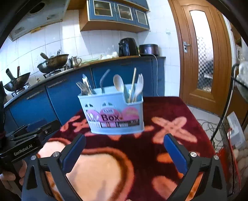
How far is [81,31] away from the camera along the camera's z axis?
0.845 m

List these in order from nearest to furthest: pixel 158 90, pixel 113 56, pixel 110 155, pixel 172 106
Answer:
1. pixel 110 155
2. pixel 172 106
3. pixel 113 56
4. pixel 158 90

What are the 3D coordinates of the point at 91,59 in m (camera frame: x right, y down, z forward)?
(-0.402, -0.584, 1.021)

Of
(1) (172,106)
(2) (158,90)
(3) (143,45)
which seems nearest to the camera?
(1) (172,106)

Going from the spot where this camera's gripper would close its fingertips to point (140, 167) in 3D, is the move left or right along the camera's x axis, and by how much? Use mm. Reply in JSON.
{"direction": "right", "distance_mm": 34}

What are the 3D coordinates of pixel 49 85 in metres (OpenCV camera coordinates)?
(-0.513, -0.147, 0.492)

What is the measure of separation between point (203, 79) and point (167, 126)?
4.365 feet

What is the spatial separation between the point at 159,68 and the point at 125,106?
1.323 m

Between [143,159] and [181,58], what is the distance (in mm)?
1492

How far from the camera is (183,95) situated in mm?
1355

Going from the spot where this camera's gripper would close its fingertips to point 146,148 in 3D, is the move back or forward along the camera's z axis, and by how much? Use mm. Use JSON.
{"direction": "forward", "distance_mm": 95}

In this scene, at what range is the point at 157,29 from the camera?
3.627ft

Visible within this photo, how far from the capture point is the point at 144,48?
1.217m

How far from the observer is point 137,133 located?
0.282m

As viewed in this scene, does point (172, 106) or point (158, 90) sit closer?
point (172, 106)

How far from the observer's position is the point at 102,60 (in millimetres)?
685

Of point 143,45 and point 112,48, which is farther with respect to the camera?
point 143,45

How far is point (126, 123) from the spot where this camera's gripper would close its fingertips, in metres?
0.151

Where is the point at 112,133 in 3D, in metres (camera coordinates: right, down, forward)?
(-0.040, 0.085, 0.301)

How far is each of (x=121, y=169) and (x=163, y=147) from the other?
11.7 centimetres

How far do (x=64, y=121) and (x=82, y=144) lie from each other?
0.690 m

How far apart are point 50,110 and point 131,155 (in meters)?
0.650

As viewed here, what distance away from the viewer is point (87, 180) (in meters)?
0.155

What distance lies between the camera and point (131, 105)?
0.251 metres

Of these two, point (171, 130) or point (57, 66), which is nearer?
point (171, 130)

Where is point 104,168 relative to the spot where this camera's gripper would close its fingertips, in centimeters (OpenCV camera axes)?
(-4.8, 10.7, 5.5)

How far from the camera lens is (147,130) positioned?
29.2cm
